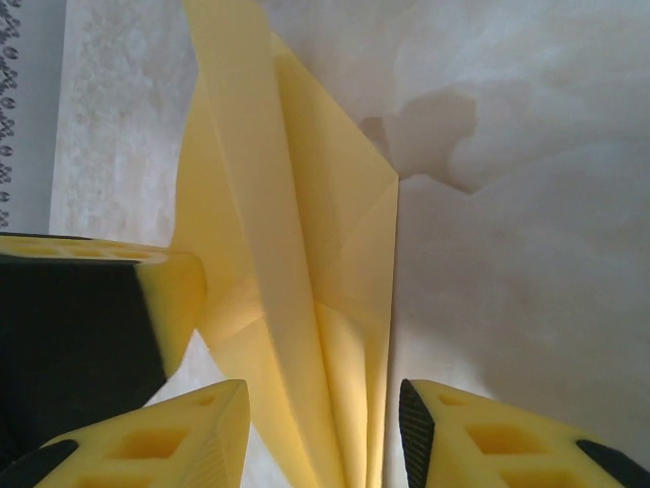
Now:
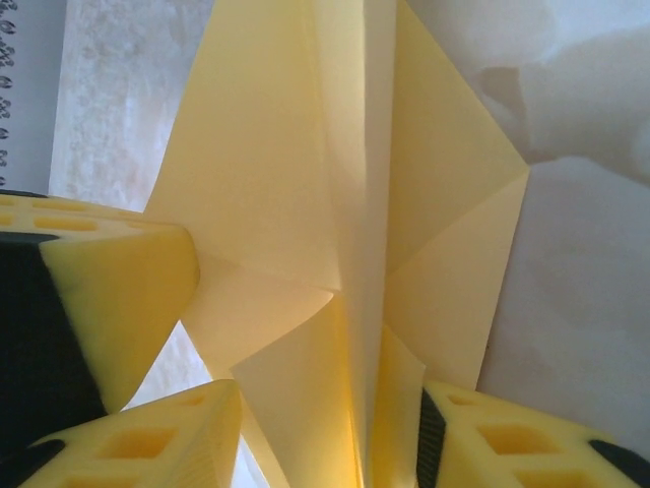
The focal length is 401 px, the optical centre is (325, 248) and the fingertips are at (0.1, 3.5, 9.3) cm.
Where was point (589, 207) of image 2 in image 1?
[432, 208]
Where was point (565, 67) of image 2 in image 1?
[407, 116]
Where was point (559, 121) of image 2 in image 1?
[408, 151]
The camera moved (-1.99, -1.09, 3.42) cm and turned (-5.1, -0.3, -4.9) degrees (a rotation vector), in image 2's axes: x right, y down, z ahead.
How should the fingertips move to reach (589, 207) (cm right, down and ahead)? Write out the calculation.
In image 1: (432, 208)
Lens distortion: small
With the camera's turn undone = (432, 208) rotated by (5.1, 0.3, 4.9) degrees = (440, 181)
Shift in x = 440 - 589 = -149 px
Pixels from centre = 440 - 325 = 115 px
Depth = (focal length × move right - pixels from centre × move ahead) / shift = (401 × (-1.99) - 115 × 3.42) / (-149) = (-797.99 - 393.3) / (-149) = -1191.29 / (-149) = 8.0 cm
Right of the camera = (x - centre x) × depth / focal length = (589 - 325) × 8.0 / 401 = 5.3 cm
Down from the camera = (y - centre y) × depth / focal length = (207 - 248) × 8.0 / 401 = -0.8 cm
From the fingertips = (right, down, depth) - fingertips = (5.3, -0.8, 8.0) - (0.1, 3.5, 9.3) = (5.2, -4.3, -1.3) cm
Is that point where the fingertips would close? no
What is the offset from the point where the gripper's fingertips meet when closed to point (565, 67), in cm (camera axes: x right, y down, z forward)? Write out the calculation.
In image 1: (407, 116)
Lens distortion: small
With the camera's turn undone = (407, 116) rotated by (5.1, 0.3, 4.9) degrees = (425, 83)
Shift in x = 425 - 565 = -140 px
Pixels from centre = 425 - 325 = 100 px
Depth = (focal length × move right - pixels from centre × move ahead) / shift = (401 × (-1.99) - 100 × 3.42) / (-140) = (-797.99 - 342) / (-140) = -1139.99 / (-140) = 8.1 cm
Right of the camera = (x - centre x) × depth / focal length = (565 - 325) × 8.1 / 401 = 4.8 cm
Down from the camera = (y - centre y) × depth / focal length = (67 - 248) × 8.1 / 401 = -3.7 cm
From the fingertips = (right, down, depth) - fingertips = (4.8, -3.7, 8.1) - (0.1, 3.5, 9.3) = (4.7, -7.2, -1.2) cm
Is that point where the fingertips would close? no
